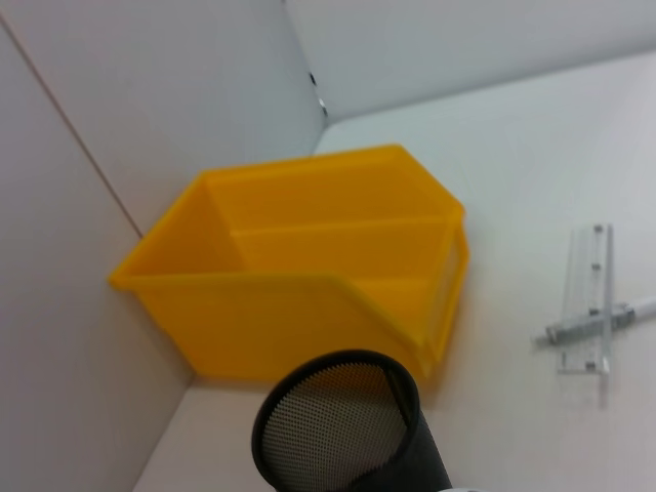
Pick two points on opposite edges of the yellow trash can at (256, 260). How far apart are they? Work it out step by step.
Actual span ≈ 24.3 cm
Edges: (127, 256), (466, 269)
Span in pixels = √((466 - 127)² + (269 - 256)²) = 339 px
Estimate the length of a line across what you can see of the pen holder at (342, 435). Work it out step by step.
Actual span ≈ 8.2 cm
Edges: (255, 420), (425, 420)
Span in pixels = 425 - 255 = 170 px
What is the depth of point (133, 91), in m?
0.479
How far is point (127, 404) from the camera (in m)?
0.441
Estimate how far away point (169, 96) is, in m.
0.519
